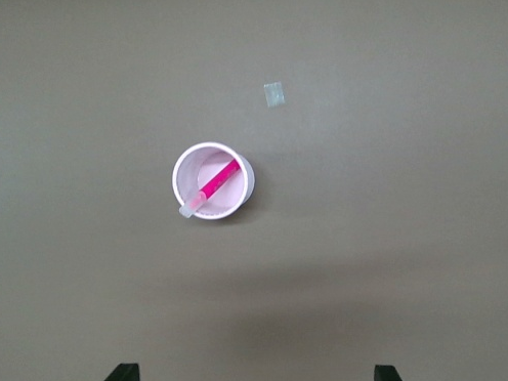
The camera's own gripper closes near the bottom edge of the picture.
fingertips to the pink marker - 33.7 centimetres.
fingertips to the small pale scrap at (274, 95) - 44.9 centimetres.
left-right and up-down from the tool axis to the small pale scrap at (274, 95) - Left by 0.3 centimetres, up by 20.4 centimetres.
